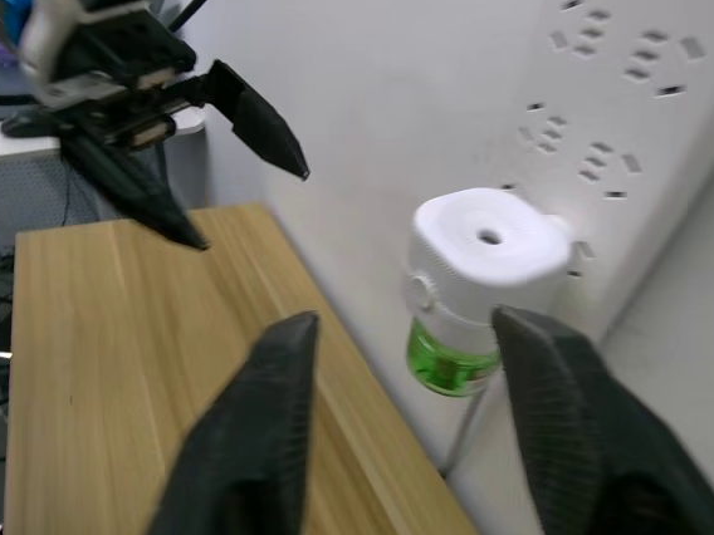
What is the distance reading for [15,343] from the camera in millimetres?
451

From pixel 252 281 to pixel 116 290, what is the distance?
5.62 inches

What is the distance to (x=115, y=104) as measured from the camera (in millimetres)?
226

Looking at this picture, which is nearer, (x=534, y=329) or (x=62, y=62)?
(x=534, y=329)

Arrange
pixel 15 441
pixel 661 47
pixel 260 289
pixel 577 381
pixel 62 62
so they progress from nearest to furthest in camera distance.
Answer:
pixel 577 381 < pixel 661 47 < pixel 62 62 < pixel 15 441 < pixel 260 289

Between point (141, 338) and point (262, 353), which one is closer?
point (262, 353)

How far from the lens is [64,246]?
568mm

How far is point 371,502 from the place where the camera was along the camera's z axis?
1.195ft

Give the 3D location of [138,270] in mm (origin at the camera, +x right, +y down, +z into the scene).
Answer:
(-246, 4, 559)

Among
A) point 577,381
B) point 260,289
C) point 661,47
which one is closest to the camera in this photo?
point 577,381

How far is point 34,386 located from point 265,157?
319 millimetres

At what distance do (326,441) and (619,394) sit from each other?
0.36 metres

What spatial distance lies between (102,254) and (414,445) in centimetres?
41.8

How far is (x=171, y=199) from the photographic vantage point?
21.4 centimetres

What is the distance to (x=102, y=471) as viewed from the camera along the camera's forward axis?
0.36 meters

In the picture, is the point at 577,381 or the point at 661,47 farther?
the point at 661,47

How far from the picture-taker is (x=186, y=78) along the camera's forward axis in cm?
24.9

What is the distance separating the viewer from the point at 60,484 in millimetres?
351

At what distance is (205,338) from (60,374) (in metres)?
0.12

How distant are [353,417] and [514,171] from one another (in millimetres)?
276

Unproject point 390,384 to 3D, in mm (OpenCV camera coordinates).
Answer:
(32, 112, 464)

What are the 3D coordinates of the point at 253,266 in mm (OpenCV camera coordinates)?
(-121, -1, 583)

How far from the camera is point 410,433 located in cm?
41.2
